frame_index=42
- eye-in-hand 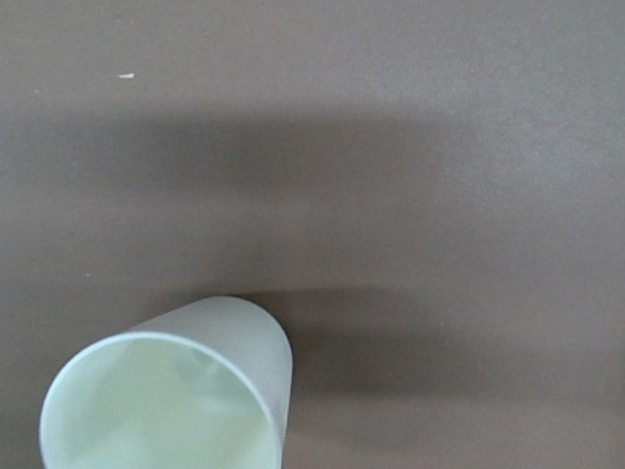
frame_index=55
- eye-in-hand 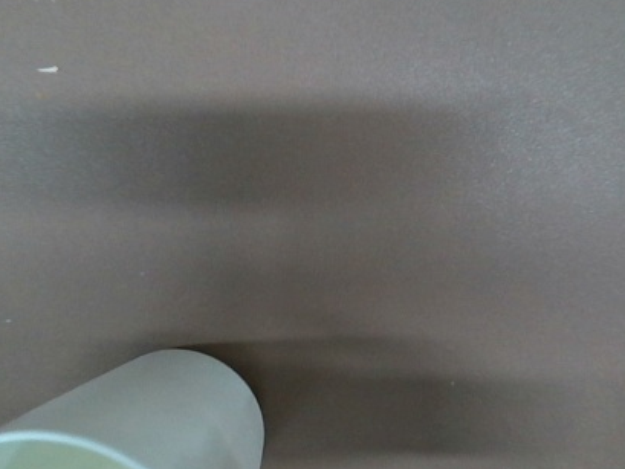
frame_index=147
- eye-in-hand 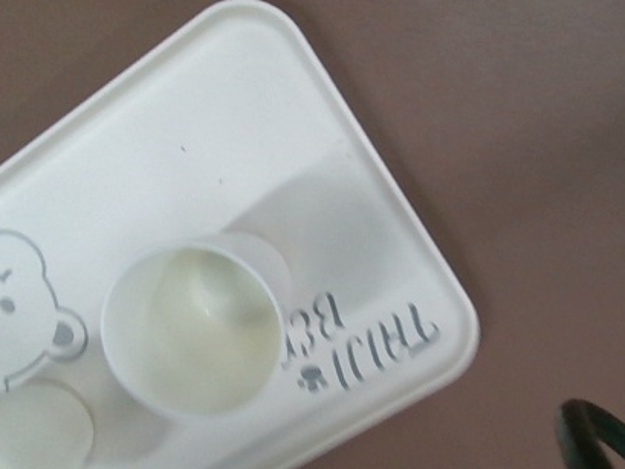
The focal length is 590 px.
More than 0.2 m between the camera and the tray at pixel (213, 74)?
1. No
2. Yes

2

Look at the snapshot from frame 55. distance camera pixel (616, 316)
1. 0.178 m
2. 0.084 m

1

